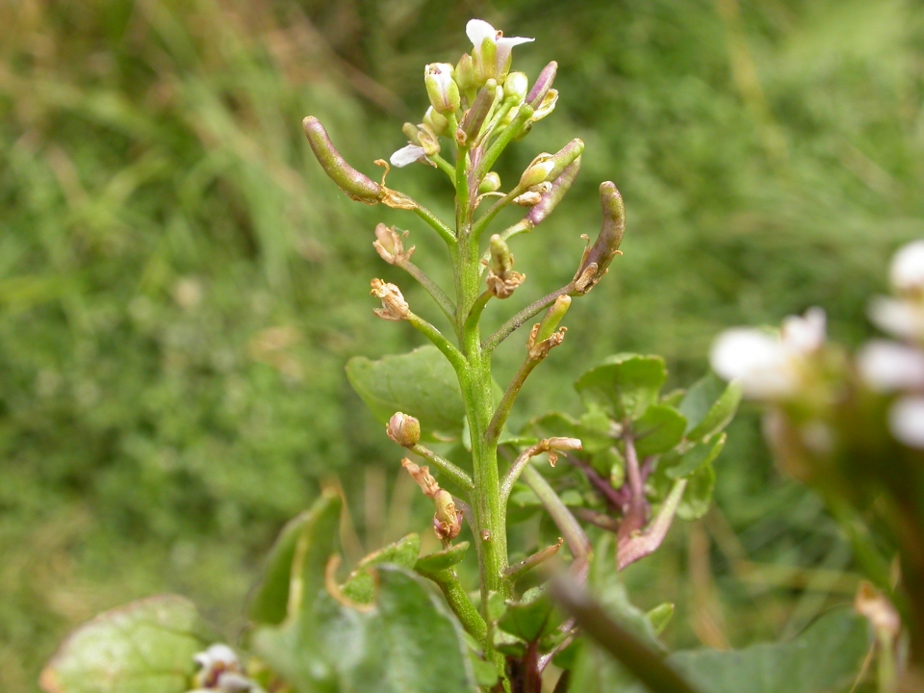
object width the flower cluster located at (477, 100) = 1.8 centimeters
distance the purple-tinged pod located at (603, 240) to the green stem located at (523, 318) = 1.3 centimeters
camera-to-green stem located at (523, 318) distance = 13.4 centimeters
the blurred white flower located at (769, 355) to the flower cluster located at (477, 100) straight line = 5.3 centimeters
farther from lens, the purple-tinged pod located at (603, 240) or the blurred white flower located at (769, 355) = the purple-tinged pod
